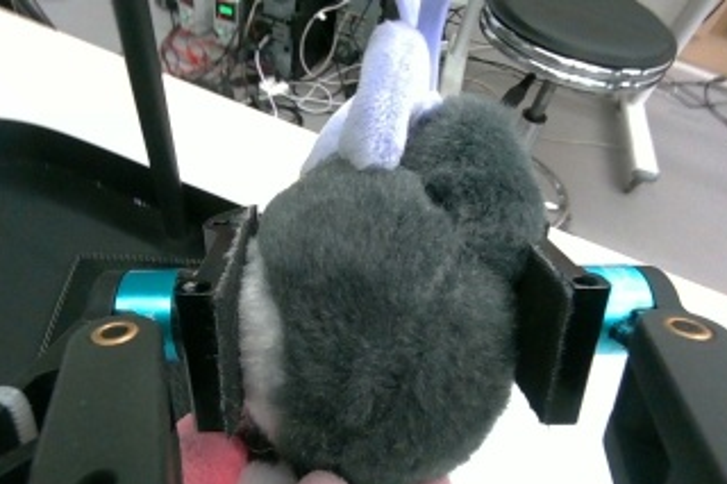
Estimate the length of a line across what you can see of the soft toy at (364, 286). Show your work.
Physical span: about 5.4 cm
Edge pixels: (248, 246), (512, 337)
Apparent span = sqrt((512 - 248)^2 + (337 - 246)^2) = 279 px
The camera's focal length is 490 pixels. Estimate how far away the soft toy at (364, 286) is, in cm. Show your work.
Depth = focal length * physical span / apparent span = 490 * 5.4 / 279 = 9.5 cm
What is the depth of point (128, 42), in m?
0.166
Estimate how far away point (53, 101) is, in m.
0.305
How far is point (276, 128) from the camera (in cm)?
34.1
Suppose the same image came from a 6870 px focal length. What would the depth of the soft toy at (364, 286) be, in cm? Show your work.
Depth = focal length * physical span / apparent span = 6870 * 5.4 / 279 = 133.0 cm
